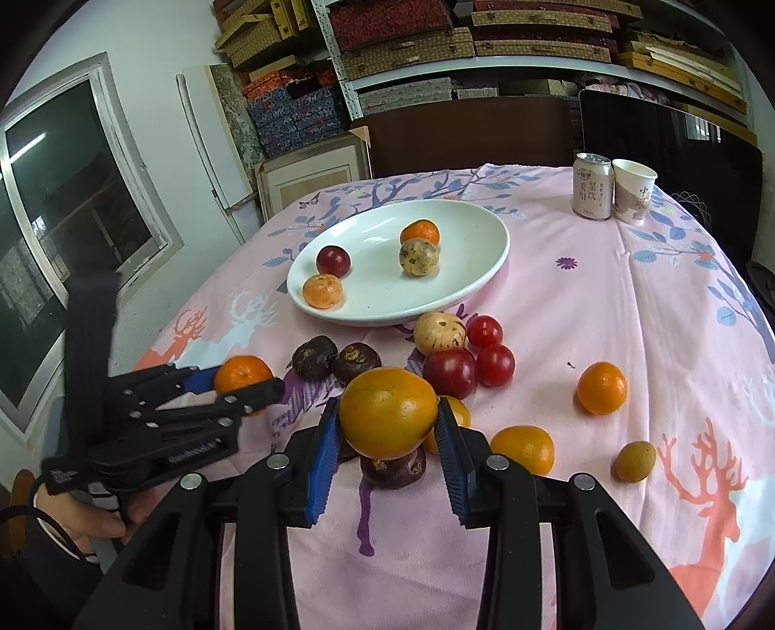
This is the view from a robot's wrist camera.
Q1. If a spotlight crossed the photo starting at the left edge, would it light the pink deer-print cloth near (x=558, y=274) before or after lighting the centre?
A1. After.

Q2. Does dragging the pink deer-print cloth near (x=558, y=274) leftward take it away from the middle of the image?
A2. No.

